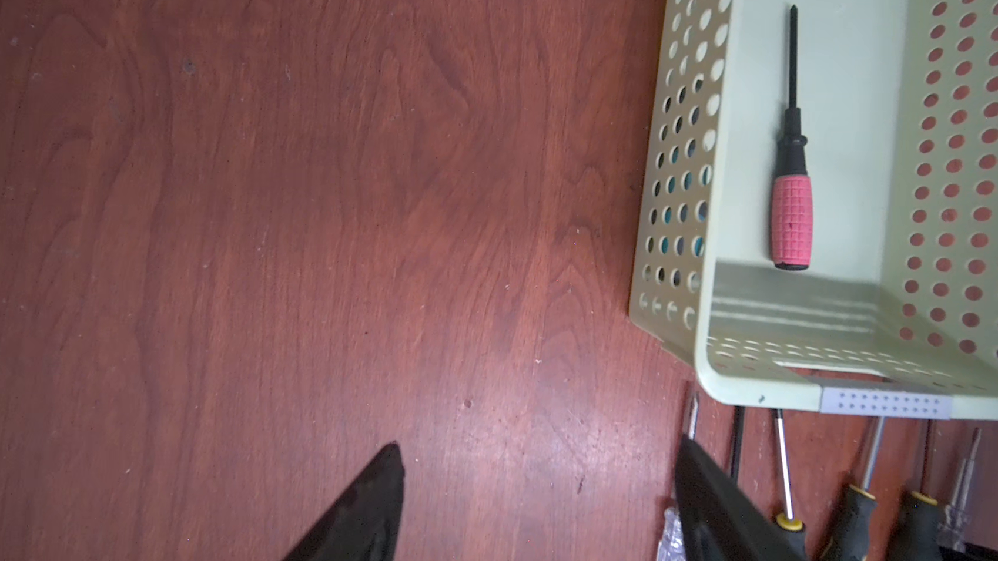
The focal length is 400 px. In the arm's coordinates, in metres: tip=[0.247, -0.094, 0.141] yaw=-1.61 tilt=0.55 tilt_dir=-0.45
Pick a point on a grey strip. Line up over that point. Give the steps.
Grey strip: at (886, 403)
Where the gripper would land: (490, 330)
Error right in the picture ≈ 0.169 m
Error up in the picture ≈ -0.023 m
Picture right, in the arm's axes = (cos(yaw), sin(yaw)) = (cos(-1.61), sin(-1.61)) = (-0.039, -0.999)
Picture up, in the arm's axes = (-sin(yaw), cos(yaw)) = (0.999, -0.039)
Move = error right × picture right + error up × picture up = 0.169 × (-0.039, -0.999) + (-0.023) × (0.999, -0.039) = (-0.030, -0.168) m
New position = tip + move = (0.247, -0.094) + (-0.030, -0.168) = (0.217, -0.262) m
Length of the move = √((-0.030)² + (-0.168)²) = 0.171 m
Lined up to begin with (within 0.02 m)? 0.171 ≥ 0.02, so no
